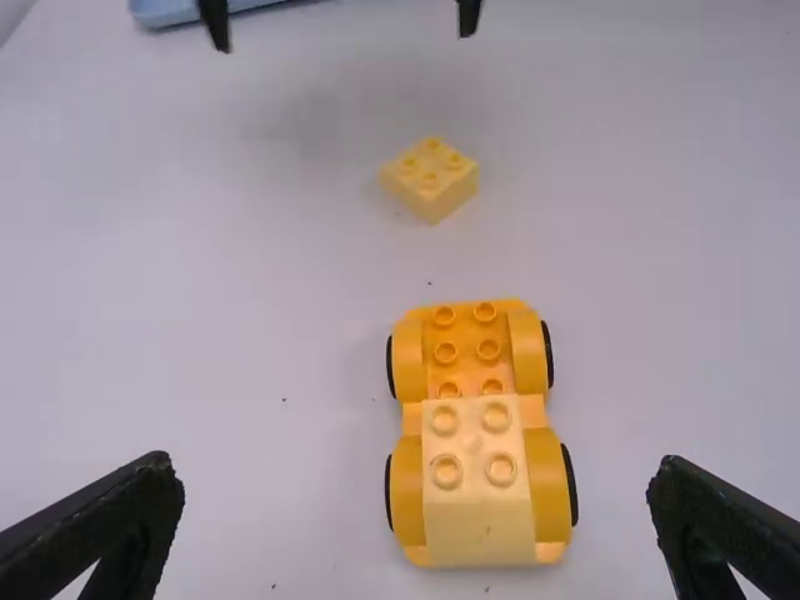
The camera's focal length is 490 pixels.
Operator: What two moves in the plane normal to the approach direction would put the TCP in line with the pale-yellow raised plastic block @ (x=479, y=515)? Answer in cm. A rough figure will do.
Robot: Right by 2 cm, down by 5 cm.
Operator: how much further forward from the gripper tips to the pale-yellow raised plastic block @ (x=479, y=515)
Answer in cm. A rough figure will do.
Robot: Roughly 3 cm.
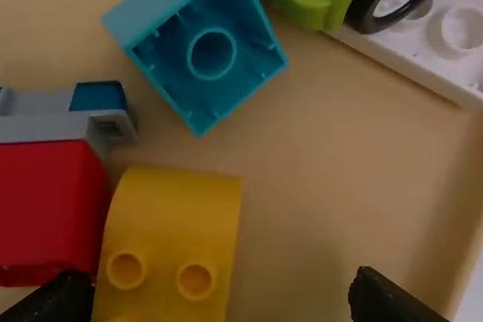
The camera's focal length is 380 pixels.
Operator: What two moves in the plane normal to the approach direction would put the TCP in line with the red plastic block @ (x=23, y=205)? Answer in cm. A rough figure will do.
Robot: Left by 4 cm, up by 2 cm.
